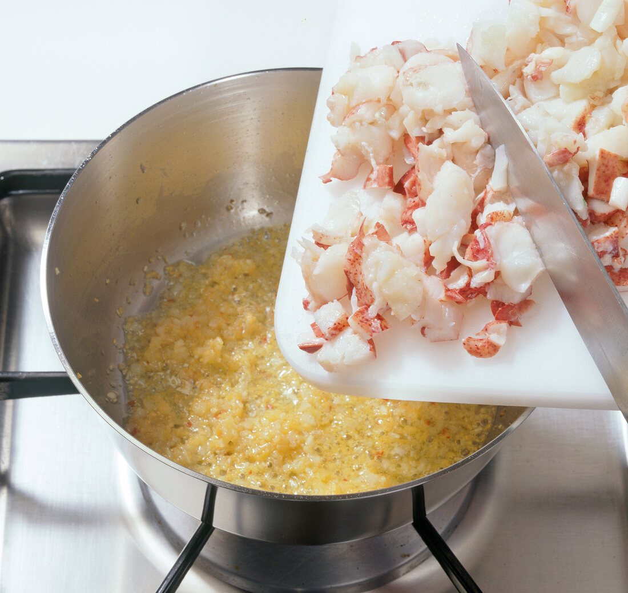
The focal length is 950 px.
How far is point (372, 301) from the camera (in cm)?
30.4
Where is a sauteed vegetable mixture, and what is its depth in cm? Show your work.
Position in the image: (262, 398)
Edges: (126, 321), (433, 471)
Apparent span = sqrt((433 - 126)^2 + (471 - 321)^2) = 342 px
Physical span: about 14.1 cm
Depth = focal length * physical span / apparent span = 950 * 14.1 / 342 = 39.2 cm
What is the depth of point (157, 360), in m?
0.413
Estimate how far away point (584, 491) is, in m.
0.380
